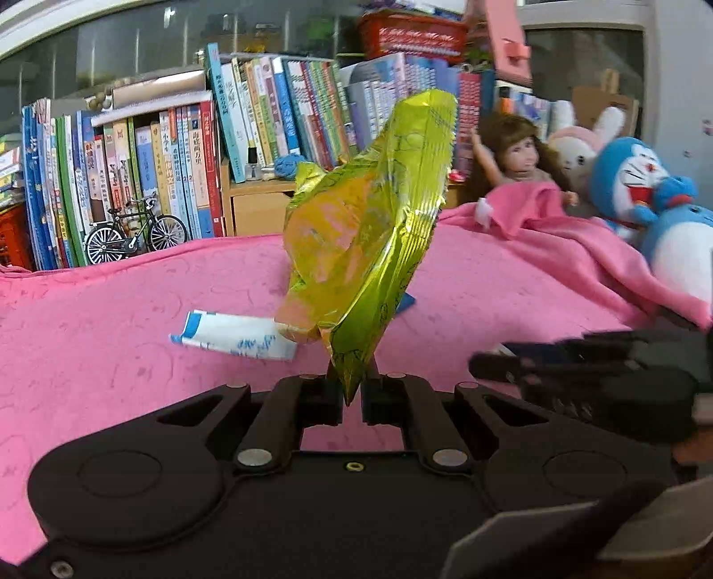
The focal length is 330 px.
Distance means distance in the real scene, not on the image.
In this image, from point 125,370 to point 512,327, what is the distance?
1.206 feet

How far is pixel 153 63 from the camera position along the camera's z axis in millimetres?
514

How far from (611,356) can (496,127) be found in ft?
1.486

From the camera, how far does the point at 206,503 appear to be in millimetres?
44

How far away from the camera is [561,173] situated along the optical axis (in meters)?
0.490

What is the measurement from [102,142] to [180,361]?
37.7 centimetres

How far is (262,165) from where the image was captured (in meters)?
0.503

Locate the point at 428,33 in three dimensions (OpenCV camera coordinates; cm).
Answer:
(13.7, -46.2, 48.1)

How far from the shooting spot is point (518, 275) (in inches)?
15.94

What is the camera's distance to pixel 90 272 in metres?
0.363

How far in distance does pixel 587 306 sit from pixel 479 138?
329mm

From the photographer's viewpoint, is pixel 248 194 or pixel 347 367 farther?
pixel 248 194

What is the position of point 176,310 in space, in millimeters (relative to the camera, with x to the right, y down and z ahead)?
(-188, 30, 315)

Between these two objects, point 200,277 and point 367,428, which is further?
point 200,277

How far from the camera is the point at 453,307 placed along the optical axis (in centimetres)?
34.1

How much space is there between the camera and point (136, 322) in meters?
0.292

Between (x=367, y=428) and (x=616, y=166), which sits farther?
(x=616, y=166)
